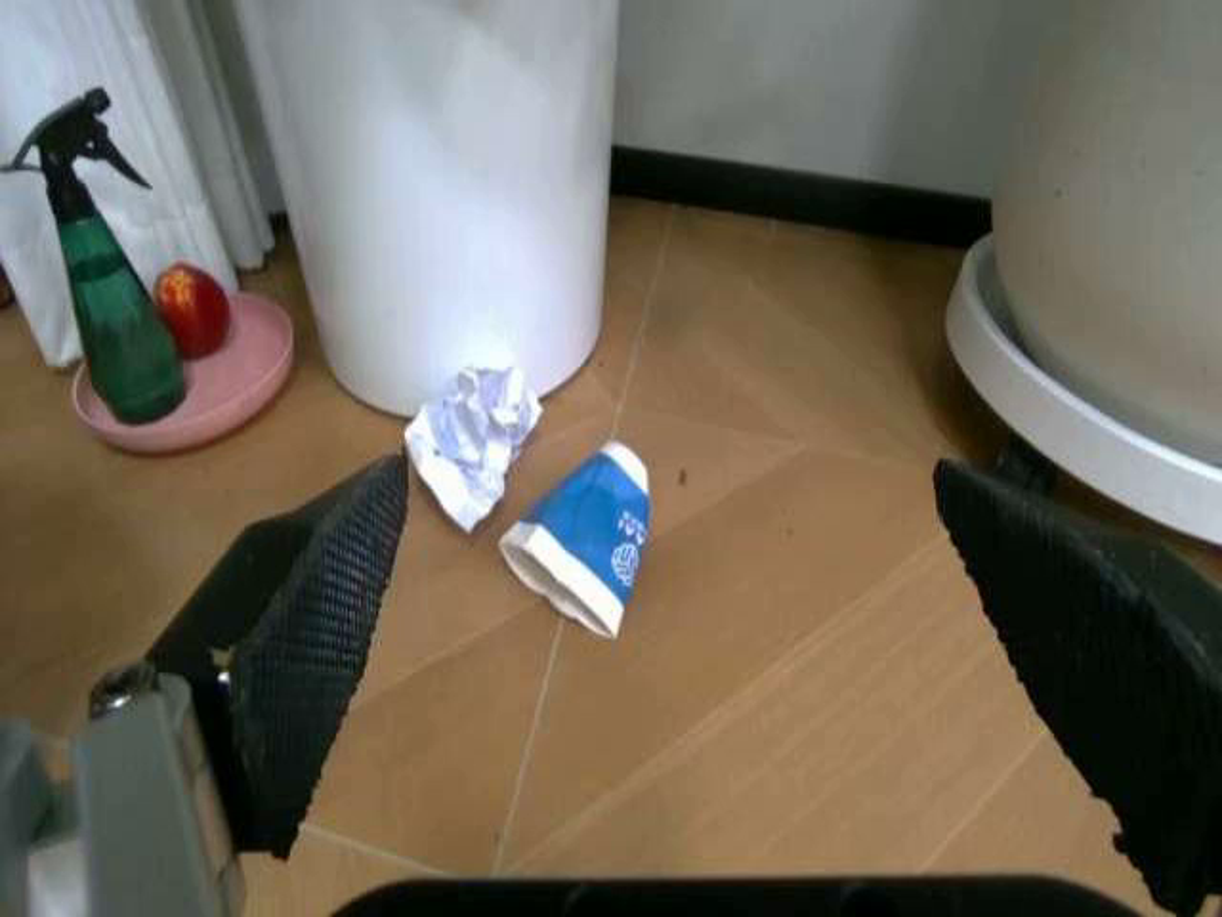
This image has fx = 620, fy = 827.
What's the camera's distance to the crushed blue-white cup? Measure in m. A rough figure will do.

Approximately 0.51 m

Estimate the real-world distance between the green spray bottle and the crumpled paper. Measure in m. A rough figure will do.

Approximately 0.37 m

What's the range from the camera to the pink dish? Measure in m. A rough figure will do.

Approximately 0.66 m

